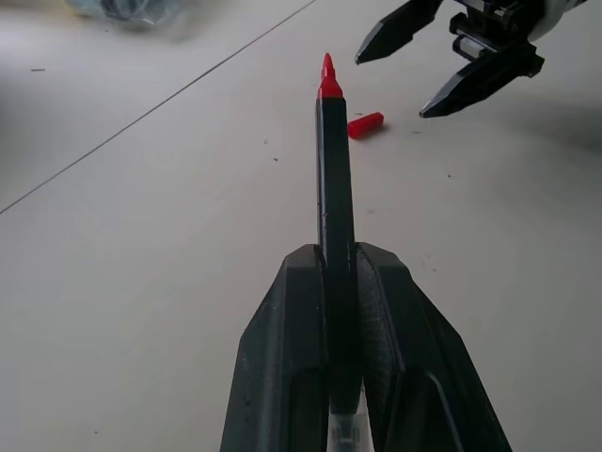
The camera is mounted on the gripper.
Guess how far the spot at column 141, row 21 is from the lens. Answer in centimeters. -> 35.9
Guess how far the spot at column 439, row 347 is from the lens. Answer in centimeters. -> 6.2
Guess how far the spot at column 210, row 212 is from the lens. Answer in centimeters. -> 22.6
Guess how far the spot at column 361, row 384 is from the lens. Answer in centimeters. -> 8.1
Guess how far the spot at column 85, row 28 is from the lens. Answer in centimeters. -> 37.5
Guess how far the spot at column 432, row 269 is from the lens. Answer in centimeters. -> 20.6
